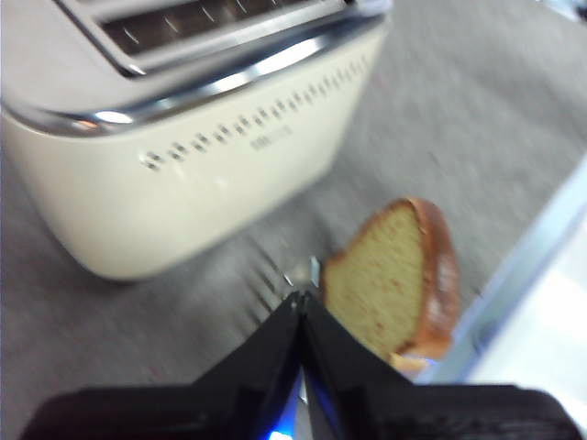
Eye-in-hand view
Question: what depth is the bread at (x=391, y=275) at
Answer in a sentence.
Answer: I'd estimate 25.1 cm.

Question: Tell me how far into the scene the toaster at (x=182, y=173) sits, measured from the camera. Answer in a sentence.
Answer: The camera is 23.2 cm from the toaster at (x=182, y=173).

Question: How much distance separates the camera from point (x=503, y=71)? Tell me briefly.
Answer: 58.8 cm.

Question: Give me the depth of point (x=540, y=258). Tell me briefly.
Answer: 42.2 cm, roughly.

